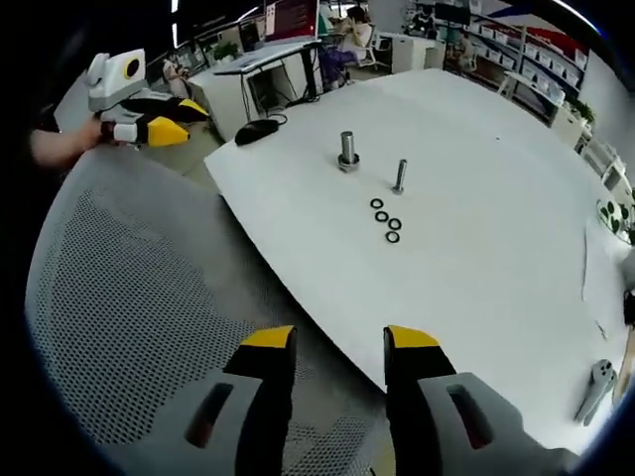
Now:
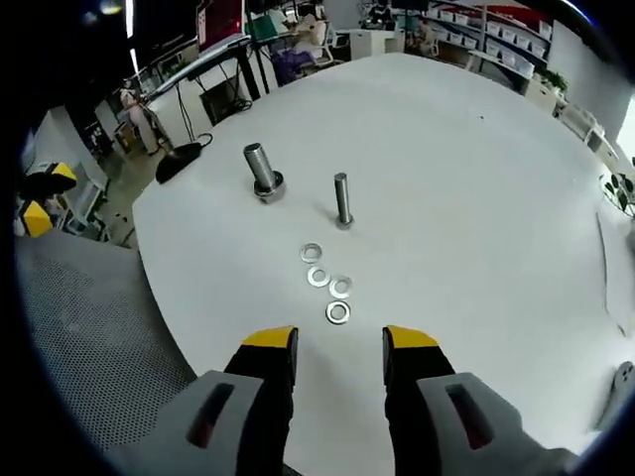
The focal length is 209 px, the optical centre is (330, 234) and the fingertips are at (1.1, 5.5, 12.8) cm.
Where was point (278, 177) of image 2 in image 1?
[355, 157]
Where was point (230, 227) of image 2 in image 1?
[317, 183]
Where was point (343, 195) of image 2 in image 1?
[402, 174]
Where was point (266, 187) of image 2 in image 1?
[348, 161]
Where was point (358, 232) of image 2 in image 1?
[406, 197]
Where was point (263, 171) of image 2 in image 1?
[349, 151]
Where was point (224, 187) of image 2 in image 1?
[307, 157]
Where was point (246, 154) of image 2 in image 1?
[342, 137]
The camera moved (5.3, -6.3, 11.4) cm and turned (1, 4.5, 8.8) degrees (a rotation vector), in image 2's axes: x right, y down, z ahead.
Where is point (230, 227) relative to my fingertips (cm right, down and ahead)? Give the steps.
In image 1: (317, 183)
Lens distortion: too large to triangulate
Depth by eye ≈ 21.6 cm
Right of the camera ≈ -11.3 cm
Down from the camera ≈ -0.8 cm
Offset = (right, down, depth) − fingertips = (-11.3, -0.8, 21.6) − (1.1, 5.5, 12.8) = (-12.4, -6.3, 8.8) cm
Between the fingers? no
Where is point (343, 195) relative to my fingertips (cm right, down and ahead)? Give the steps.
In image 1: (402, 174)
Lens distortion: too large to triangulate
Depth by eye ≈ 15.7 cm
Right of the camera = (x − centre x) × depth / focal length = (343 − 330) × 15.7 / 209 = 1.0 cm
Down from the camera = (y − centre y) × depth / focal length = (195 − 234) × 15.7 / 209 = -2.9 cm
Offset = (right, down, depth) − fingertips = (1.0, -2.9, 15.7) − (1.1, 5.5, 12.8) = (-0.1, -8.4, 2.9) cm
Between the fingers? no
